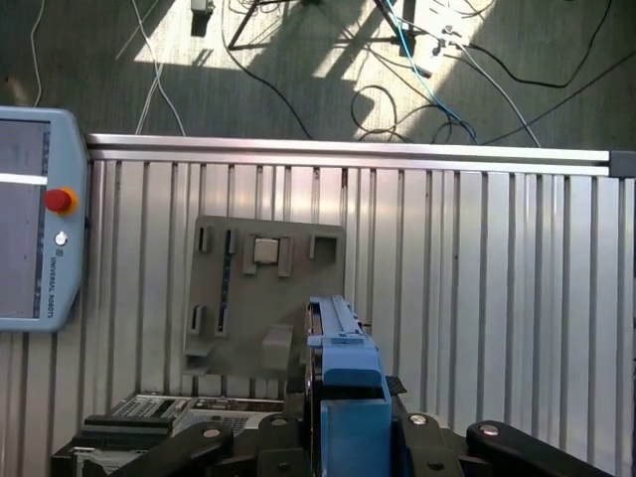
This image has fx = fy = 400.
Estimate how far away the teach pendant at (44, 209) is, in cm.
52.9
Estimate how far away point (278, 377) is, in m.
0.544
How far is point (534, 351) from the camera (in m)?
0.554
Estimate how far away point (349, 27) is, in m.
1.414
